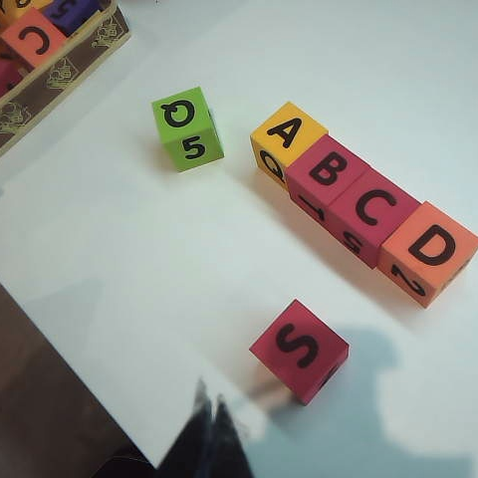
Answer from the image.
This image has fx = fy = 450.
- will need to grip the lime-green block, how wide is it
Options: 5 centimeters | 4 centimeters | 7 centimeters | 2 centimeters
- 5 centimeters
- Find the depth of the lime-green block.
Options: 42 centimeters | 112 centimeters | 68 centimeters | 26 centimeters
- 42 centimeters
